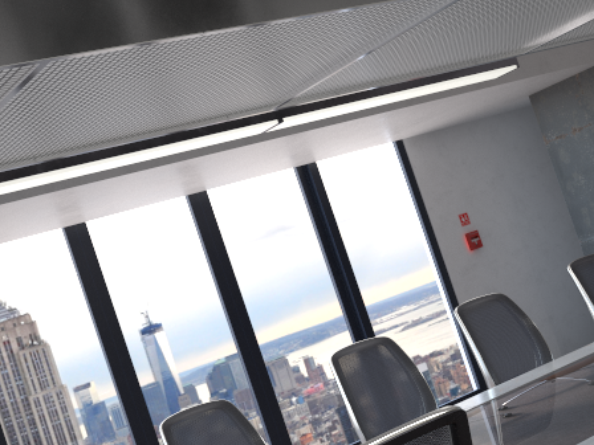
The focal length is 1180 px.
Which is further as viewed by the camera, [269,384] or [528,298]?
[528,298]

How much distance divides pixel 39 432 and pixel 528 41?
4755 millimetres

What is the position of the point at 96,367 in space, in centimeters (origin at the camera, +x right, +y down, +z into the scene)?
(-154, 111, 893)

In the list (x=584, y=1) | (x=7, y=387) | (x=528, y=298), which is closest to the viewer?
(x=584, y=1)

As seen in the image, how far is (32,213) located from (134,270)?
1851 millimetres

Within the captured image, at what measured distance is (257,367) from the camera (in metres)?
9.69

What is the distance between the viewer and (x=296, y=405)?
9.82 meters

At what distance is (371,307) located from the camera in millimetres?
10420

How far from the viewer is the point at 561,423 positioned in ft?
14.1

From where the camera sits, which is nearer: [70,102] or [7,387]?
[70,102]

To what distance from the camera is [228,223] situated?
989 cm

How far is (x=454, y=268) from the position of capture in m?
11.0

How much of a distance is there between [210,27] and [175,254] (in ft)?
20.6

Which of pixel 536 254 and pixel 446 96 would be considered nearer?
pixel 446 96

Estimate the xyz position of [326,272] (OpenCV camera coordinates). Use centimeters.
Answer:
(26, 44, 1032)

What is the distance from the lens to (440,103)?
9.15 meters

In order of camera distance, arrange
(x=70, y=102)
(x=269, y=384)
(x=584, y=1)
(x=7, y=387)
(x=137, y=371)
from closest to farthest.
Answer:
(x=70, y=102) < (x=584, y=1) < (x=7, y=387) < (x=137, y=371) < (x=269, y=384)

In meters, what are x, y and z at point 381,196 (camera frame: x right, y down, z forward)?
(0.77, -0.23, 10.78)

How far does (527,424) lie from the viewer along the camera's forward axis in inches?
178

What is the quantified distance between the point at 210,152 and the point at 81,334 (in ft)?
7.06

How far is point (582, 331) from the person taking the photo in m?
11.7

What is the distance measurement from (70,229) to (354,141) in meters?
2.41

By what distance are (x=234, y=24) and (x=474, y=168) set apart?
27.1ft
